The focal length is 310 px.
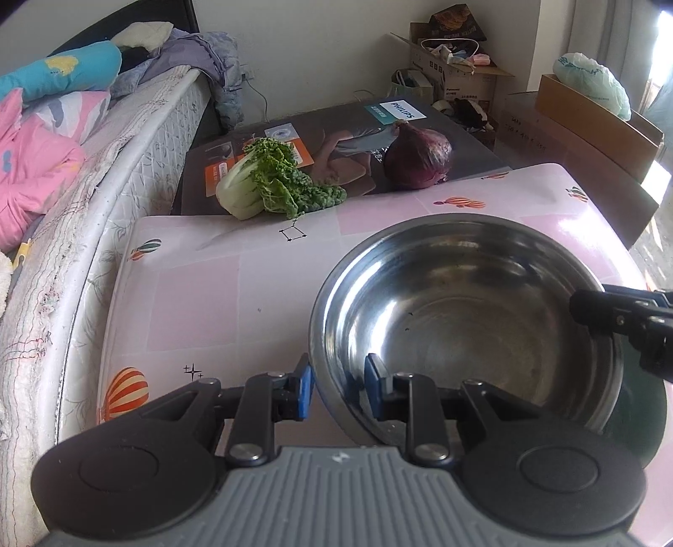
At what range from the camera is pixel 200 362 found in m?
0.249

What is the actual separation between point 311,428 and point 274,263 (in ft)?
0.524

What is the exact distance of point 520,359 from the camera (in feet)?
0.540

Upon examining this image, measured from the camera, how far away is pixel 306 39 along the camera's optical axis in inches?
44.80

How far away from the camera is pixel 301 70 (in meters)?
1.266

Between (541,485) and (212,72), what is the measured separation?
133.4cm

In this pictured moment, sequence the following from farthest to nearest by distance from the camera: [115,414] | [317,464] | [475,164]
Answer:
1. [475,164]
2. [115,414]
3. [317,464]

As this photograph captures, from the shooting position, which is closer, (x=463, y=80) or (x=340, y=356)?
(x=340, y=356)

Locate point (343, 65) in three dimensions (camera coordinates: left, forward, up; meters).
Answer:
(-0.020, 1.277, 1.101)

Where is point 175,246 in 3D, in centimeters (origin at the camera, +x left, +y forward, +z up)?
(19.8, 34.0, 4.9)

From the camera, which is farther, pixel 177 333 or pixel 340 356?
pixel 177 333

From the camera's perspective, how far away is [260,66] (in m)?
1.208

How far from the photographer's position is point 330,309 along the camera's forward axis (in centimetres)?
15.7

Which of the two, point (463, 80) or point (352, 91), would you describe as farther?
point (352, 91)

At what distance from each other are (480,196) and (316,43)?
1.367 meters

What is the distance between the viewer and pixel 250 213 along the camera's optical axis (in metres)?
0.382

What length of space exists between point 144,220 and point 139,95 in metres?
0.646

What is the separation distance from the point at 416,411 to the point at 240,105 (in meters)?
1.562

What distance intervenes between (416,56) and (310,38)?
0.522 m

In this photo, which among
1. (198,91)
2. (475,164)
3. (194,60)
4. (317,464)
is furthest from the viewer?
(198,91)

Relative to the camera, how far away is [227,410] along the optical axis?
89 mm

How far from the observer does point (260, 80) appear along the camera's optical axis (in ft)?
4.162

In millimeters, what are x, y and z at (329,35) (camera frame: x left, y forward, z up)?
(49, 1136, 1201)
